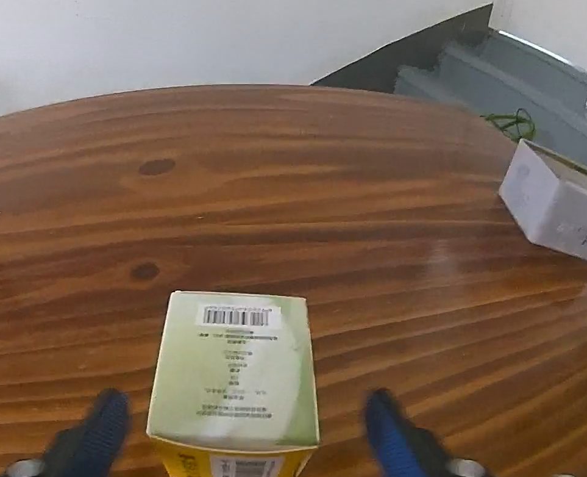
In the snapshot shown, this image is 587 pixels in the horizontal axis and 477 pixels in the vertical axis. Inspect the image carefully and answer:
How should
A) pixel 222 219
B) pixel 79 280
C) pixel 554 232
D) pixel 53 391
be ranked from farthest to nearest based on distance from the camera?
1. pixel 554 232
2. pixel 222 219
3. pixel 79 280
4. pixel 53 391

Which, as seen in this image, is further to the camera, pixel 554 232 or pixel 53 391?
pixel 554 232

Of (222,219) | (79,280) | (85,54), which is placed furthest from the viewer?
(85,54)

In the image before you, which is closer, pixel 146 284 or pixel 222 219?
pixel 146 284

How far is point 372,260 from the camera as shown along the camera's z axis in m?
0.21

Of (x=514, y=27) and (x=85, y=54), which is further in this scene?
(x=514, y=27)

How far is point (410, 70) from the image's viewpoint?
1609 millimetres

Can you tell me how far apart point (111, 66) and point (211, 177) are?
146.8 cm

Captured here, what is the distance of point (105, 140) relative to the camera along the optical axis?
11.43 inches

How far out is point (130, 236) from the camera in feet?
0.65

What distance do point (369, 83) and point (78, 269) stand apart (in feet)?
5.73

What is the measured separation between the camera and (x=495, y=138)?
0.46m

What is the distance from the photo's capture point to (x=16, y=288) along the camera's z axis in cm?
15.6

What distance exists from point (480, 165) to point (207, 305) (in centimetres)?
35.5

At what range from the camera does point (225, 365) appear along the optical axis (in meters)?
0.10

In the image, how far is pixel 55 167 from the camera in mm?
252

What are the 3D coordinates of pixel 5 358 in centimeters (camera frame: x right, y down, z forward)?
(-12.8, 5.0, 12.5)

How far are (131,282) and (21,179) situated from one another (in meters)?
0.16

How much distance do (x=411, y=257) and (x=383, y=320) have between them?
0.06m

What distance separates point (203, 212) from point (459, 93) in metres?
1.60

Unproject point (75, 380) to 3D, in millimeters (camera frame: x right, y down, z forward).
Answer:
(-89, 57, 126)

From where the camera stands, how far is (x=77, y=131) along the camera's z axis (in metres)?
0.30

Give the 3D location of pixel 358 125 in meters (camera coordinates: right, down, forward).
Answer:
(0.069, -0.119, 0.377)
